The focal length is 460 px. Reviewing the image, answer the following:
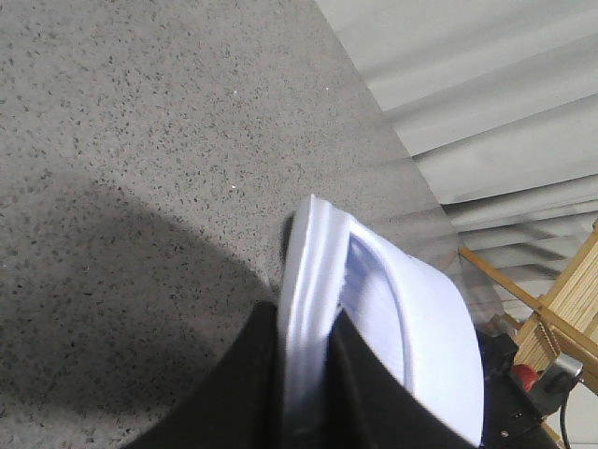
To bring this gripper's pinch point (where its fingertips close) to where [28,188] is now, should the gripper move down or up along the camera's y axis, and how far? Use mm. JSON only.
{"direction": "up", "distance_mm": 41}

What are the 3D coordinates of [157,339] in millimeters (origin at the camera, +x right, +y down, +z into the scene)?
(-77, 72, 250)

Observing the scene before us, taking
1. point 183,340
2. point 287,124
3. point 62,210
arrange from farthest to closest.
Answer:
point 287,124, point 183,340, point 62,210

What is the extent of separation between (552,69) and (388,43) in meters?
0.23

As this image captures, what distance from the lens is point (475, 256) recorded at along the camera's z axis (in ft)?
3.29

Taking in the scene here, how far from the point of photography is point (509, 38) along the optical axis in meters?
0.58

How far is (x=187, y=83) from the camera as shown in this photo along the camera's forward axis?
0.32 m

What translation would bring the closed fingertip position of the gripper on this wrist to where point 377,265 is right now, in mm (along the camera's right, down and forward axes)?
(23, -16, 17)

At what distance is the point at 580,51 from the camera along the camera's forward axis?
62.3 centimetres

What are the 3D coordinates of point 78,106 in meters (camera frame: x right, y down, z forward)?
(-0.113, -0.051, 0.237)

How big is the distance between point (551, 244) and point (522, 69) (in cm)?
56.4

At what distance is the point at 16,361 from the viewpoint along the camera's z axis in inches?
7.38

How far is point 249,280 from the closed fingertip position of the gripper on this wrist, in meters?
0.22

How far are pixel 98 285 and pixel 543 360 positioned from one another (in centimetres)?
102.5

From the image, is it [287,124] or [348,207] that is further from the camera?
[348,207]

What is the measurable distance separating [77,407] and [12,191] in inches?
3.88

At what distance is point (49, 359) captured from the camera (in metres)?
0.20

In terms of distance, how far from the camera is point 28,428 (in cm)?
18.6

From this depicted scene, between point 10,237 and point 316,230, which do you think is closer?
point 316,230

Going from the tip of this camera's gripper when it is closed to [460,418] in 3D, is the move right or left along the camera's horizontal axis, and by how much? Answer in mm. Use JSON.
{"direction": "right", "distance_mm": 43}

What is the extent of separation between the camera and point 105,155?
0.803 feet

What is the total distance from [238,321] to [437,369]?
20.7cm

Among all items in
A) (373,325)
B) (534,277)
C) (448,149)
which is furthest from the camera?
(534,277)

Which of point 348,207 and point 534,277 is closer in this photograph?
point 348,207

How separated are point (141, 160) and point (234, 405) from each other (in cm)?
21.9

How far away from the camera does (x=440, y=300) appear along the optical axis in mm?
136

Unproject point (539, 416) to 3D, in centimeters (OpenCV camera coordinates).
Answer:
(22.6, 19.8, 43.7)
